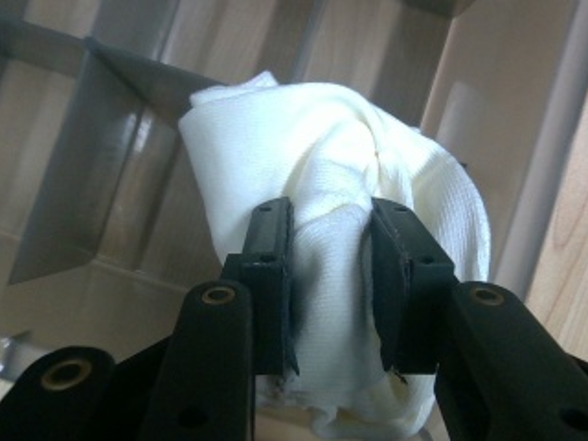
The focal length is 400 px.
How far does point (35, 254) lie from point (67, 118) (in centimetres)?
4.3

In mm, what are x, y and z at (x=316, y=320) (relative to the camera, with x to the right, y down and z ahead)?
(5, 23, 93)

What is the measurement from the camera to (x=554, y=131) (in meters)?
0.090

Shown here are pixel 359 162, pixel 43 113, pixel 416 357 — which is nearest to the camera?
pixel 416 357

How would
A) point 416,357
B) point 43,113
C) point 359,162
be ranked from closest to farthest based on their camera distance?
point 416,357 → point 359,162 → point 43,113

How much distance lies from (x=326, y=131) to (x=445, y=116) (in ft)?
0.251

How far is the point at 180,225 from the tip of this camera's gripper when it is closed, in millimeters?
77

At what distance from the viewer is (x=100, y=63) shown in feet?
0.405

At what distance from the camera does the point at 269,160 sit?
0.105 meters

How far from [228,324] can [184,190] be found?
0.360 feet

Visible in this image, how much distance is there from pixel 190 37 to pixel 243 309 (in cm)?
13.8

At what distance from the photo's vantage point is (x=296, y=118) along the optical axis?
0.103 meters

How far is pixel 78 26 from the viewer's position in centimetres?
16.5

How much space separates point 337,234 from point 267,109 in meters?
0.037

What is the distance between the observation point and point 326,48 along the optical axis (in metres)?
0.167

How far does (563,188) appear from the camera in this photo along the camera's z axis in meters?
0.171

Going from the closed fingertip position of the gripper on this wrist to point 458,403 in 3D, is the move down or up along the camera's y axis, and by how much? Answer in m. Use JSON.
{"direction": "down", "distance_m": 0.029}

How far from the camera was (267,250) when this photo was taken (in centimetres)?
8.0

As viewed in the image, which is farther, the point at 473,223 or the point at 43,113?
the point at 43,113

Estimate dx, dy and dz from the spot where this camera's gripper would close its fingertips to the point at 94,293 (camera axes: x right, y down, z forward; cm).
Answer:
(-7.7, 2.3, 2.3)

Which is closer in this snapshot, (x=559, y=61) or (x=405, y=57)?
(x=559, y=61)

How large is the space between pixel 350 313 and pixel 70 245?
107mm

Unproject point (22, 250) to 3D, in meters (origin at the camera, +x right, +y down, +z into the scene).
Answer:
(-0.079, 0.009, 0.115)

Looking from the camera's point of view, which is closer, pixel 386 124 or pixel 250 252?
pixel 250 252

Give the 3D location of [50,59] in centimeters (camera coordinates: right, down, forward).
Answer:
(-9.0, -5.9, 14.6)

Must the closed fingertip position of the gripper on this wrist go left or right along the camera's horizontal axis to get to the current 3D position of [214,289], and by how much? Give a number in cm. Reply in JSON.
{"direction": "left", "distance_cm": 2.4}

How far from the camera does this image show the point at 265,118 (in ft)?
0.335
